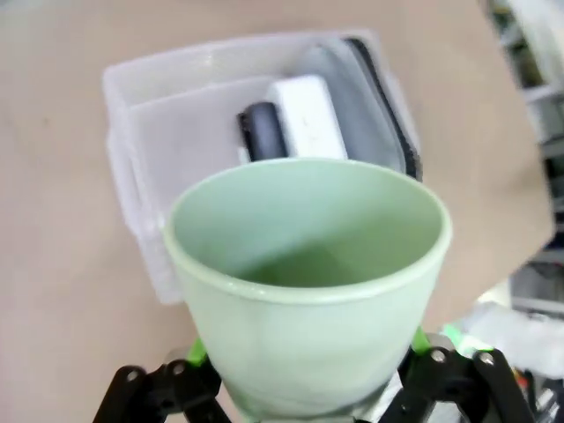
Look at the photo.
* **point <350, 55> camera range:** 11.1in
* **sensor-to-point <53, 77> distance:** 10.9in
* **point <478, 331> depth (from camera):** 21.8in
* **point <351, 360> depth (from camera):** 2.9in
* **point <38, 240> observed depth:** 10.8in
